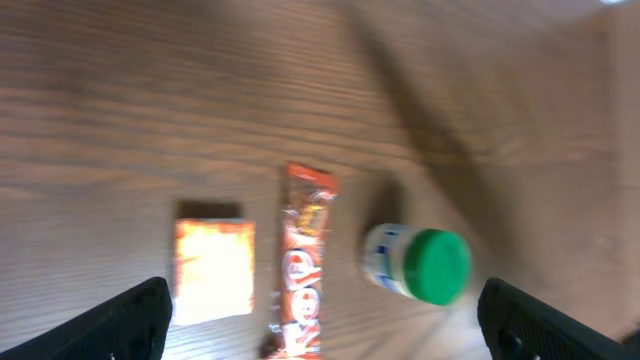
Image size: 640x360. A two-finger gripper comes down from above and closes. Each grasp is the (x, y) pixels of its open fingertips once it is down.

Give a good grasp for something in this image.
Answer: [[409, 307], [426, 217]]

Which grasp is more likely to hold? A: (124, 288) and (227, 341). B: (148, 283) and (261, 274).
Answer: B

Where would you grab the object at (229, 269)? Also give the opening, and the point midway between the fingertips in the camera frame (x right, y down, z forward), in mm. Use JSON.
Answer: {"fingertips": [[158, 270], [254, 258]], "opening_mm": 72, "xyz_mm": [-88, 65, 253]}

